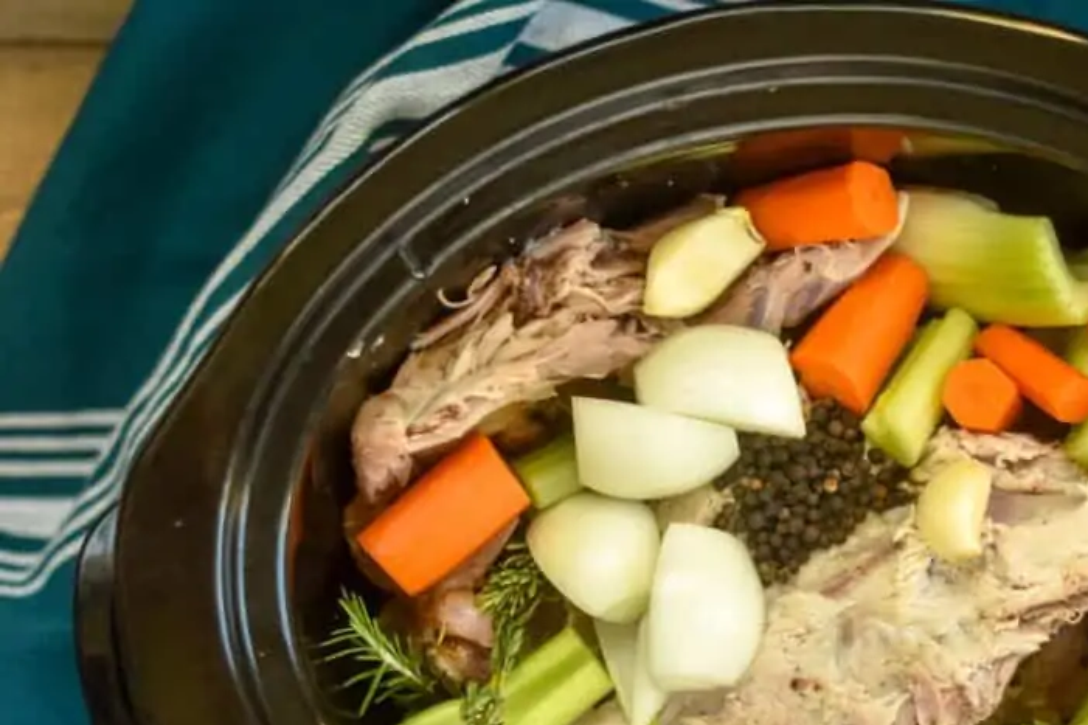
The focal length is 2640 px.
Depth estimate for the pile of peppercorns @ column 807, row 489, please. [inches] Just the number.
29.7
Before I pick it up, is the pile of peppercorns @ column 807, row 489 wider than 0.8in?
Yes.
